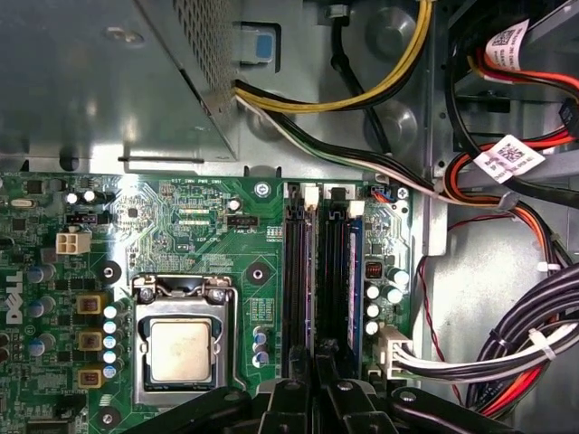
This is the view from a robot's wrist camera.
[request] What would you say the width of the square silver processor at (179, 341) is, in mm? Reply in plain English.
[reply] The span of the square silver processor at (179, 341) from edge to edge is 30 mm.
[request] need distance the motherboard at (157, 289) to the square silver processor at (179, 341)
Measure in mm. Reply in plain English.
[reply] Measured in 3D, the distance from the motherboard at (157, 289) to the square silver processor at (179, 341) is 28 mm.
